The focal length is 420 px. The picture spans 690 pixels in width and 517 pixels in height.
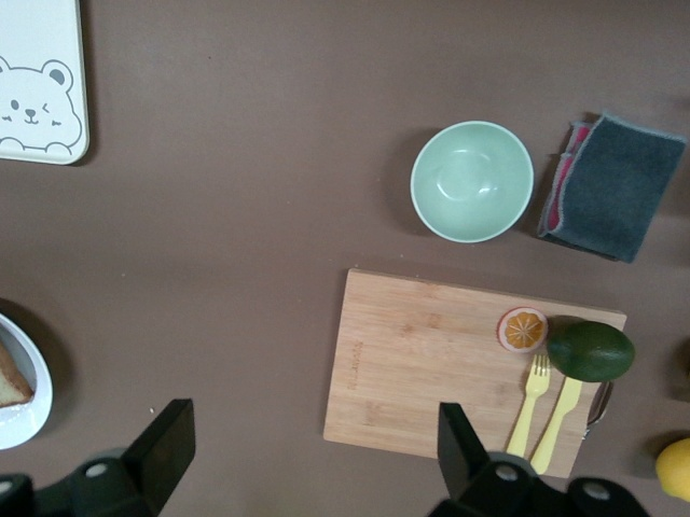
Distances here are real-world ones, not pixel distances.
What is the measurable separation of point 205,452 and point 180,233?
12.56 inches

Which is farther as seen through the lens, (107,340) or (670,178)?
(107,340)

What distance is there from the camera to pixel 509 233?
0.48 m

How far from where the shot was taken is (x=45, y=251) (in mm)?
521

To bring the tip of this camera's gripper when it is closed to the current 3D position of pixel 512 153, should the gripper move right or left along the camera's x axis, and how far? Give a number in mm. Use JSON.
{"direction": "right", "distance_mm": 175}

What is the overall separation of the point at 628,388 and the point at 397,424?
0.966 ft

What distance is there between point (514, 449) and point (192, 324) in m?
0.45

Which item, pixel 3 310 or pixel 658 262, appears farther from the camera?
pixel 3 310

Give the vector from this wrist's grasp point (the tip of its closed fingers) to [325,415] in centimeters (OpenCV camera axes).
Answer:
(-2.0, 14.8, 39.5)

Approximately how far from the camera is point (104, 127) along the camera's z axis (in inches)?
18.69

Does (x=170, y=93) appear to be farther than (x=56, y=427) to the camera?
No

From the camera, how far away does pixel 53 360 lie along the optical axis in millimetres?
564

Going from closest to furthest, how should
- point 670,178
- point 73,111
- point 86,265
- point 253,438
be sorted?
1. point 670,178
2. point 73,111
3. point 86,265
4. point 253,438

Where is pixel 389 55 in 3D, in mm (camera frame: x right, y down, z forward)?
(44, -216, 436)

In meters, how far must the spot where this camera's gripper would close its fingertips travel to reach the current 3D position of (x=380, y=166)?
0.35

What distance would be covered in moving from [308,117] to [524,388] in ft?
1.35

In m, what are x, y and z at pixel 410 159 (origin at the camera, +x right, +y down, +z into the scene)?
(0.069, -0.112, 0.463)

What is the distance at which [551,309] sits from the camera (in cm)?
48.4

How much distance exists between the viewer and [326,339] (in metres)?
0.53

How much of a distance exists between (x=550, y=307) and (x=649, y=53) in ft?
0.93

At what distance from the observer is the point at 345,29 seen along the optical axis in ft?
1.42

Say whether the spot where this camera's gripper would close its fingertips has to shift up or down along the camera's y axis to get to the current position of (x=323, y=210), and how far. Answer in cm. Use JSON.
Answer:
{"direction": "up", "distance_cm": 11.8}

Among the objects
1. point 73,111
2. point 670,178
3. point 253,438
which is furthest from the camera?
point 253,438

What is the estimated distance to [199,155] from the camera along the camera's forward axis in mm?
477

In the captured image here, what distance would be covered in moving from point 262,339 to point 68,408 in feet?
1.02

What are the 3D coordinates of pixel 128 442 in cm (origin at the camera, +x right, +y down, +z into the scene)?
(-31.4, 26.1, 59.3)

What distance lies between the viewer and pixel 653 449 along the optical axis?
542mm
